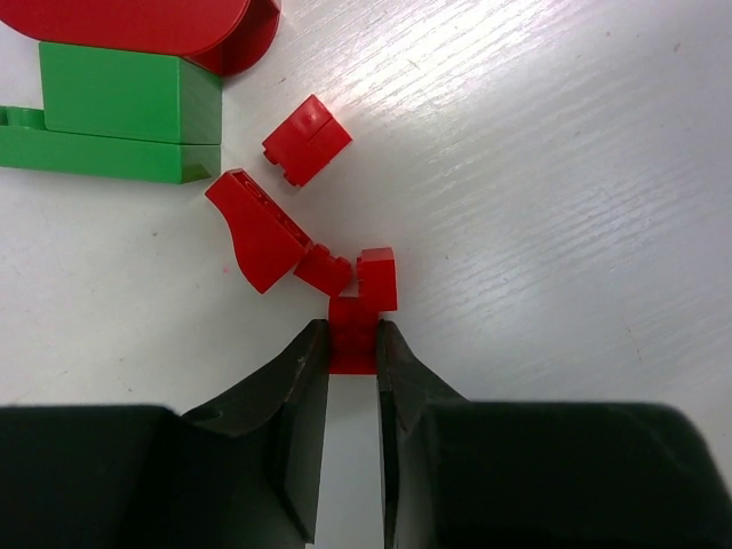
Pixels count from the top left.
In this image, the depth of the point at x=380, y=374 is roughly 4 in.
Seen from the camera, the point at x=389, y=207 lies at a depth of 6 in.
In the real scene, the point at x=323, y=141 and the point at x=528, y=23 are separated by 3 in, point to point.
